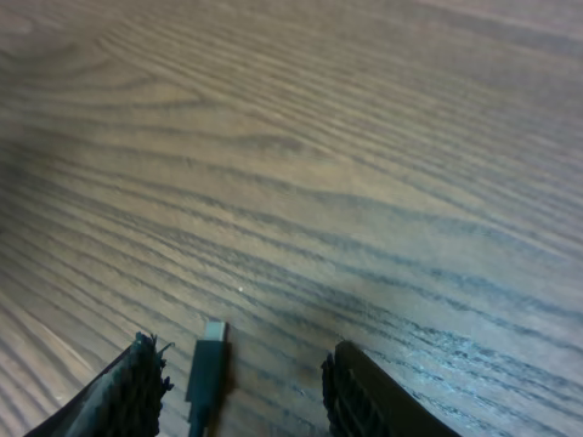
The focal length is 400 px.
the surface at x=403, y=106 vs the surface at x=552, y=356 nearer ... The surface at x=552, y=356.
the surface at x=7, y=54 range from camera ... 21 centimetres.
distance to the surface at x=279, y=95 minus distance to the surface at x=469, y=183 ... 3 centimetres.
the surface at x=385, y=146 depth estimate ... 16 centimetres.
